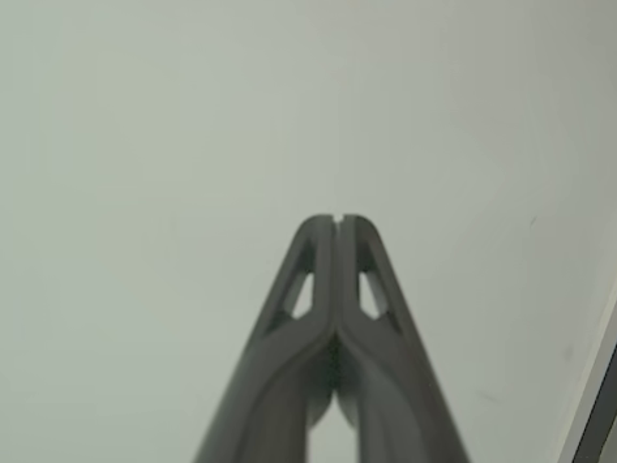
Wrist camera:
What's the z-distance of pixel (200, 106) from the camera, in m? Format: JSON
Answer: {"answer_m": 0.650}
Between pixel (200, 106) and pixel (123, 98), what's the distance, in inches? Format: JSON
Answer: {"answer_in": 3.0}
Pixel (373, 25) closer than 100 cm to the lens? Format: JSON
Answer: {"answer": true}
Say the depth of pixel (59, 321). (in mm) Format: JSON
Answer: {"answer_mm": 784}
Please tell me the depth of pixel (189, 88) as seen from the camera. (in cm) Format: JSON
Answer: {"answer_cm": 64.0}
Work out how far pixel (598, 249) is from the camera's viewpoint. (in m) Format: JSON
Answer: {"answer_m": 0.737}
